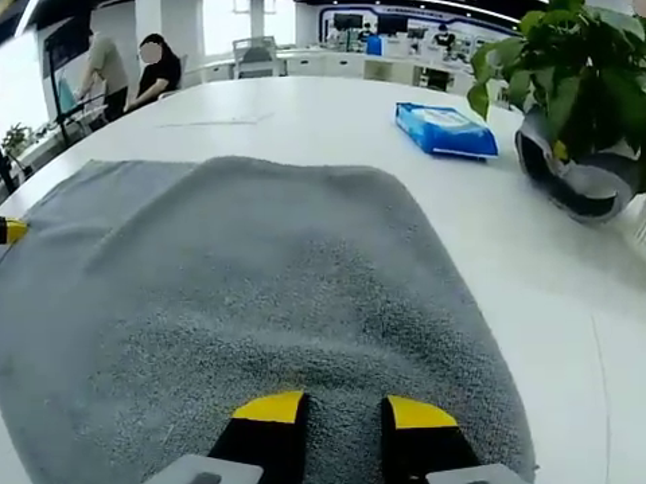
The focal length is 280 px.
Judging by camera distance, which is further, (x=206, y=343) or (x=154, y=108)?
(x=154, y=108)

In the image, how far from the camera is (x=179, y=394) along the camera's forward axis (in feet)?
0.338

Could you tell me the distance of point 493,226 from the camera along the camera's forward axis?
0.218 m

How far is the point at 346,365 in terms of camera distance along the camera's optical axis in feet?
0.378

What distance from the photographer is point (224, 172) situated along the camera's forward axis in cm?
27.5

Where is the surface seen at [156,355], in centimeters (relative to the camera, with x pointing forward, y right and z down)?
(11.7, -8.5, 5.5)

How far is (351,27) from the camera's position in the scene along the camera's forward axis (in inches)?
164.95

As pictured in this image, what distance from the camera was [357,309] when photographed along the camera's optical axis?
140 millimetres

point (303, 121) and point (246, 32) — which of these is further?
point (246, 32)

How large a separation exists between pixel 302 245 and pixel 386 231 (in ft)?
0.189

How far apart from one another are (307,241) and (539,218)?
9.47 inches

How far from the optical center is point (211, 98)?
699 millimetres

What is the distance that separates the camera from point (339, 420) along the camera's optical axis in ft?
0.319

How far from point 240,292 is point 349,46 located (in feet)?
18.391

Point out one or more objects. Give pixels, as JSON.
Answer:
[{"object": "table", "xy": [598, 323]}]

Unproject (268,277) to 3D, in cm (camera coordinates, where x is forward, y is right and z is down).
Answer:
(16.1, -3.2, 2.0)

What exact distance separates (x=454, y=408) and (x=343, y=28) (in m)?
5.815

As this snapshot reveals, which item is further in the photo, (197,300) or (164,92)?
(164,92)
